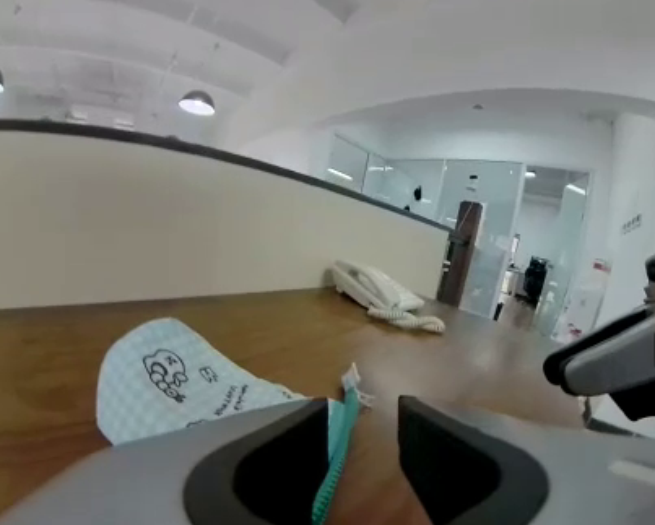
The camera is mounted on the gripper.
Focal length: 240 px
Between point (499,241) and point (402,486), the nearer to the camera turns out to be point (402,486).
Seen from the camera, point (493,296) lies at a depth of 318.7 centimeters.
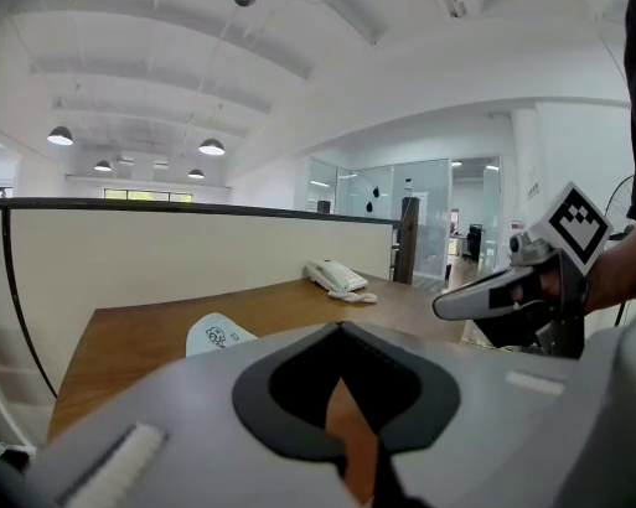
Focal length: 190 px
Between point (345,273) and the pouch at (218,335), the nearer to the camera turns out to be the pouch at (218,335).
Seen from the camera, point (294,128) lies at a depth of 314.9 centimeters.
